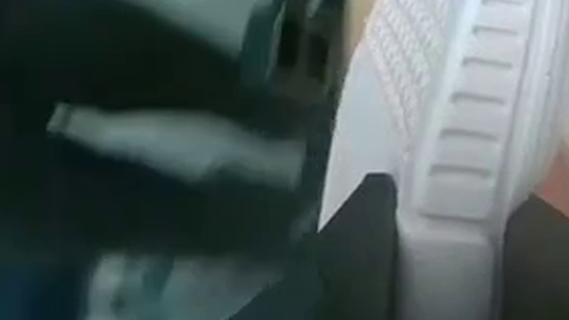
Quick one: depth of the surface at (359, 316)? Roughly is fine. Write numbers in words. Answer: six centimetres
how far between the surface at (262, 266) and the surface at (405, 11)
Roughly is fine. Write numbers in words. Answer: twenty-seven centimetres
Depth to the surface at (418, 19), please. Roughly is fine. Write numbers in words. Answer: twelve centimetres
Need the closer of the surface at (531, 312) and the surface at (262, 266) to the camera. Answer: the surface at (531, 312)
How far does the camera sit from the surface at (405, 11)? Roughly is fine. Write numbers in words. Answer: thirteen centimetres
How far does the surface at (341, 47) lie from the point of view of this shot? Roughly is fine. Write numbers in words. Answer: thirty-seven centimetres
